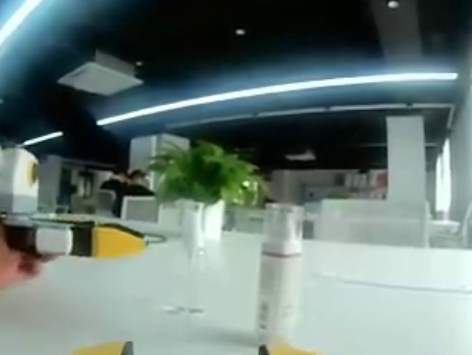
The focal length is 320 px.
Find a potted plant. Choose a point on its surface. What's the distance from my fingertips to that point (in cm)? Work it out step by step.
Where the fingertips would meet: pixel (235, 326), depth ≈ 12.8 cm
Potted plant: pixel (204, 174), depth ≈ 93.9 cm
Ahead = object depth - fingertip depth = 93.9 - 12.8 = 81.1 cm
Right of the fingertips ≈ -2.1 cm
Down from the fingertips ≈ -11.3 cm
Distance = sqrt(ahead^2 + right^2 + down^2) = sqrt(81.1^2 + (-2.1)^2 + (-11.3)^2) = 81.9 cm
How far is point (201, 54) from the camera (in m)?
3.452
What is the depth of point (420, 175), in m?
4.344
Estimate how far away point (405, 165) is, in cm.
448.7
